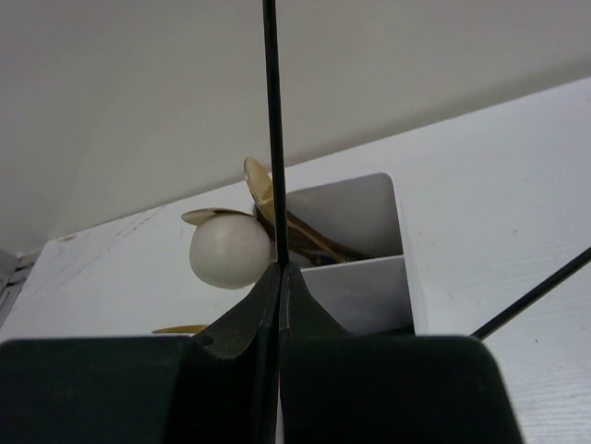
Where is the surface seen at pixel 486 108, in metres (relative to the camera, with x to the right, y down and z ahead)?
(0.204, -0.125, 0.391)

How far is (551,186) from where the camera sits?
1.020 feet

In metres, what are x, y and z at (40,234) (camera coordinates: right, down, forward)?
(-0.418, 0.016, 0.587)

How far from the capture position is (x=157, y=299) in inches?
16.57

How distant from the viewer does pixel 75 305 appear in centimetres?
47.4

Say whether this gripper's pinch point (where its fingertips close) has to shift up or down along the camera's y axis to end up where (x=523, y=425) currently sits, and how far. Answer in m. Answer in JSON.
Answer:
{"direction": "down", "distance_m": 0.107}

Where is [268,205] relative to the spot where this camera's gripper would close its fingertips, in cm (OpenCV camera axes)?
(-1.1, -3.0, 6.1)

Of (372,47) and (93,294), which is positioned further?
(93,294)

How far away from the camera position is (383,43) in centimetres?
35.0

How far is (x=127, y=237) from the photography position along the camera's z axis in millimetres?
516

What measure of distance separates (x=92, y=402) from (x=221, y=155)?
45.0 cm

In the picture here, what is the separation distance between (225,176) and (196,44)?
0.18 meters

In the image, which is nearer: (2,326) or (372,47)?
(372,47)

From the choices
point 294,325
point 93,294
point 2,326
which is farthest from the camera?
point 2,326

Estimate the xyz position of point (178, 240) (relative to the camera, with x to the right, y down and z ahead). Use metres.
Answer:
(-0.152, 0.020, 0.467)

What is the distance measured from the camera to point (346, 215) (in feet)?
0.80

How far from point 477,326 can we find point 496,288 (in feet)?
0.12

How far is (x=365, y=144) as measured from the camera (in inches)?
17.01

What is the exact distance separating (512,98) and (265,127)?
10.97 inches

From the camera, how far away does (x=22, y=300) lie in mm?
531

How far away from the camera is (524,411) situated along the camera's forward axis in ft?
0.76

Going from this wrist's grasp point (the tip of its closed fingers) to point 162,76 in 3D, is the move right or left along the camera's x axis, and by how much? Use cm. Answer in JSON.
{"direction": "left", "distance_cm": 13.3}

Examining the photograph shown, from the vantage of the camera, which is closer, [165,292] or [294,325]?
[294,325]

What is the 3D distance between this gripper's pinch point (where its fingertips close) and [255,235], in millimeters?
62

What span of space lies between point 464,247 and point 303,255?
0.15 m

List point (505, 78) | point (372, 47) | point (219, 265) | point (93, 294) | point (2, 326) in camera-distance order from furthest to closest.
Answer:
1. point (2, 326)
2. point (93, 294)
3. point (505, 78)
4. point (372, 47)
5. point (219, 265)

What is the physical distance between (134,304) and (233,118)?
0.25 meters
